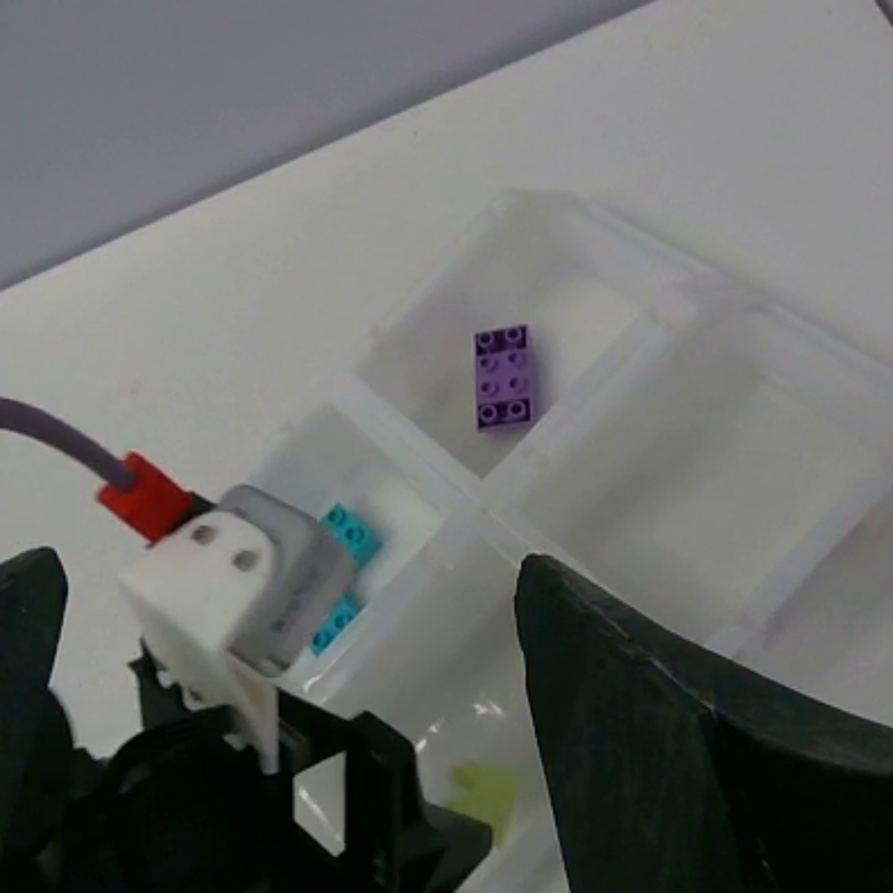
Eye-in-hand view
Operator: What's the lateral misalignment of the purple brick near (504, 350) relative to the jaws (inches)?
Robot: That's 4.4 inches to the right.
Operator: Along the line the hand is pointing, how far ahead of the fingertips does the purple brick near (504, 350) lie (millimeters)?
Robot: Looks like 298 millimeters.
